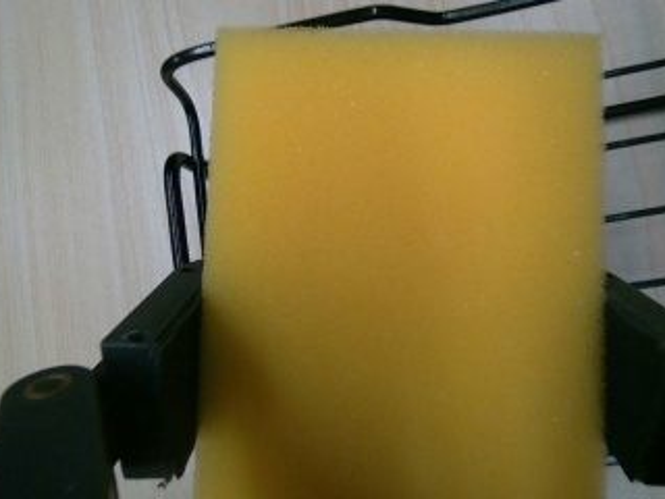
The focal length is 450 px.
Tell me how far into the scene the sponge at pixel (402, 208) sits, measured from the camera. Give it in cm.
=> 7.1
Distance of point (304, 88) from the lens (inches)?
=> 2.8
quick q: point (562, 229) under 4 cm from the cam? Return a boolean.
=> false
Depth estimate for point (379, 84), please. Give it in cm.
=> 7.2
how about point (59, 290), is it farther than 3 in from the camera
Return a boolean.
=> true
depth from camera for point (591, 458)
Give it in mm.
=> 72
